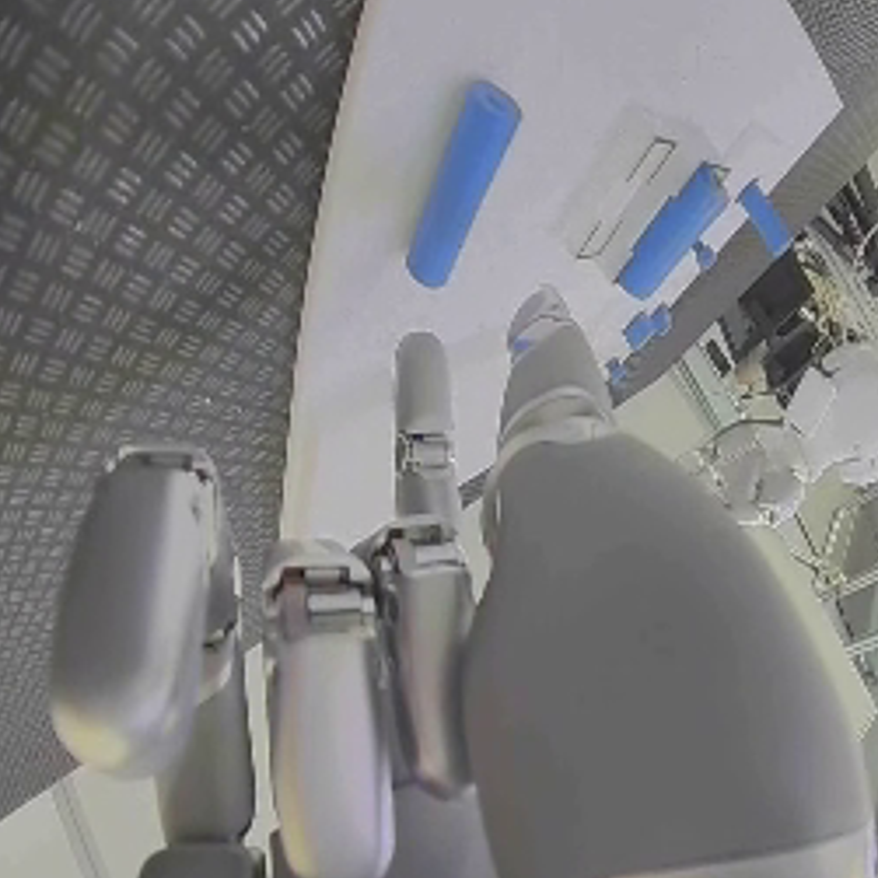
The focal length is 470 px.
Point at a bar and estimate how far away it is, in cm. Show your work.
Pixel: (463, 183)
Edge pixels: (424, 286), (498, 89)
Apparent size = sqrt((498 - 424)^2 + (286 - 89)^2) = 210 px
Real size ≈ 4.9 cm
Depth = focal length * real size / apparent size = 470 * 4.9 / 210 = 11.0 cm
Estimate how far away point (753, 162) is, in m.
0.252
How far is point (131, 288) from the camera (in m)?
0.085
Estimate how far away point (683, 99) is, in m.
0.157
